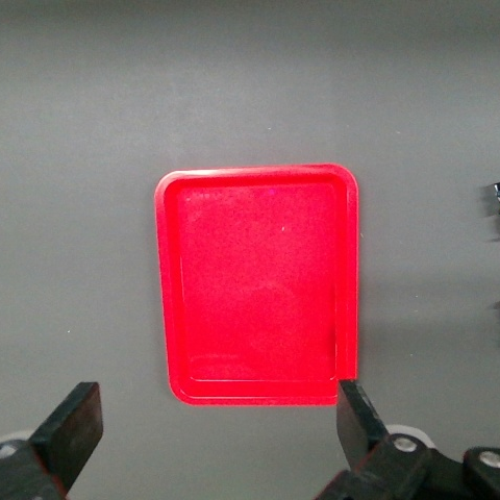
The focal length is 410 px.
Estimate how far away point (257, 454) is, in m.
0.61
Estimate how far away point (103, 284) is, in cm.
58.8
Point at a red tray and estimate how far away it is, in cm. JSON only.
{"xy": [257, 240], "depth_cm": 56.0}
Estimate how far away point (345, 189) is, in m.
0.52
